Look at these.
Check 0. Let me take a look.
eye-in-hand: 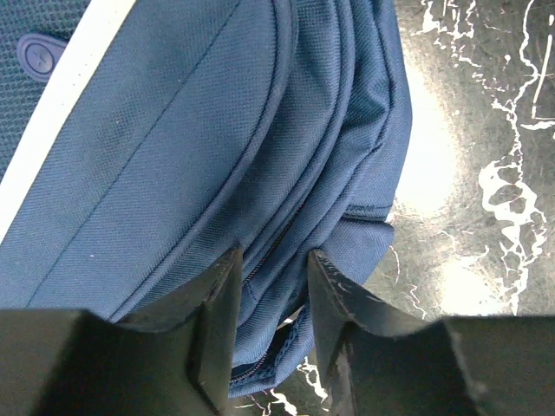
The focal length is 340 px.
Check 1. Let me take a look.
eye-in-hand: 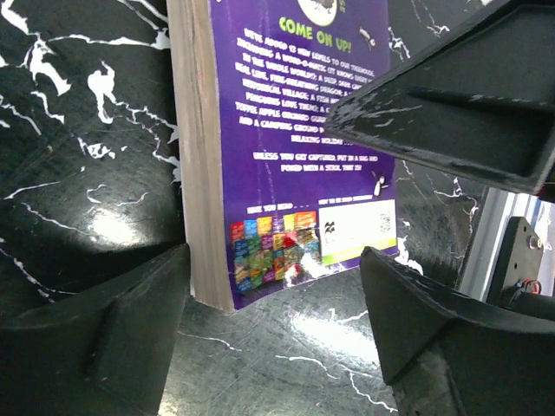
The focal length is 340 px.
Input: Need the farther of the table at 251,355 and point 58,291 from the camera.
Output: the table at 251,355
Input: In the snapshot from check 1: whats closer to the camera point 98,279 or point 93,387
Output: point 93,387
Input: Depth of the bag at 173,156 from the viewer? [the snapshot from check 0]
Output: about 13.3cm
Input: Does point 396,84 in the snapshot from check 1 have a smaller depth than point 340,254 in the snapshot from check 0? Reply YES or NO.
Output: YES
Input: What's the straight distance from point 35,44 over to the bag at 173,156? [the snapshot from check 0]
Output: about 5.8cm
